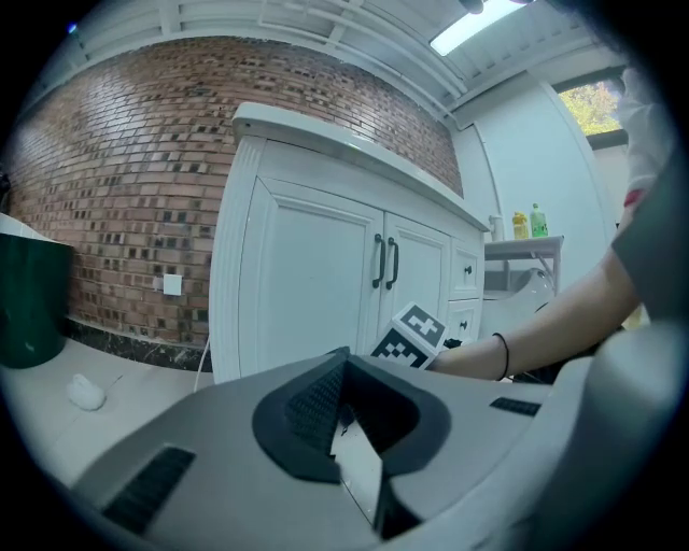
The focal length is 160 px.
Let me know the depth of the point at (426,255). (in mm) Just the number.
457

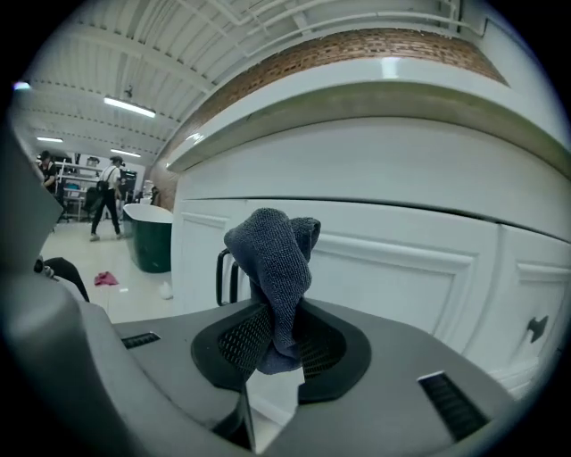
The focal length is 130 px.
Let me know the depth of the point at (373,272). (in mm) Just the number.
115

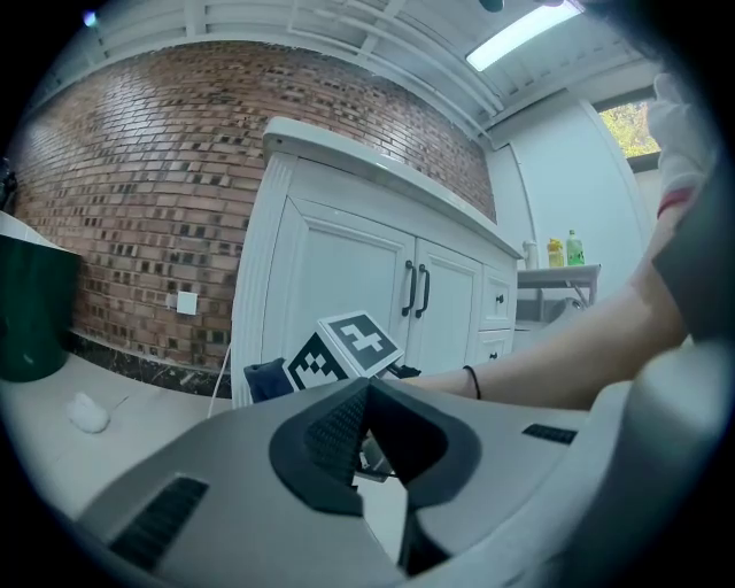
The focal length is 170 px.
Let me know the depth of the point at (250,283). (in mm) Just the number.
257

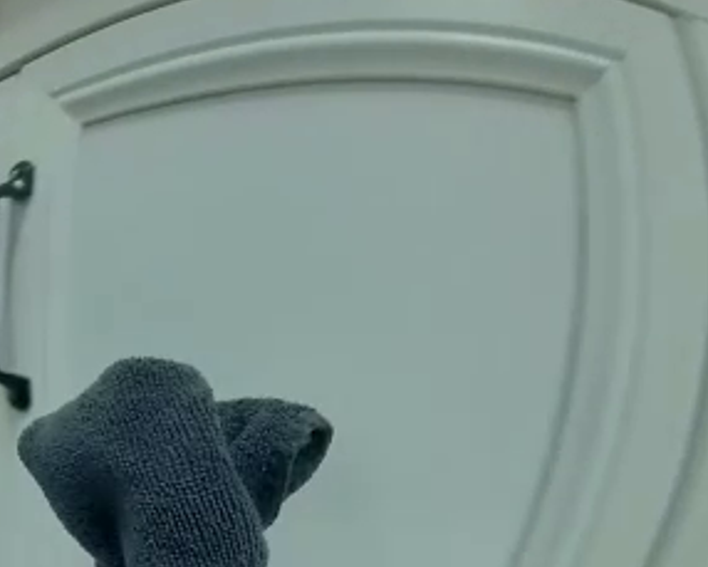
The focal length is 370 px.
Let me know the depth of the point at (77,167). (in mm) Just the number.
150

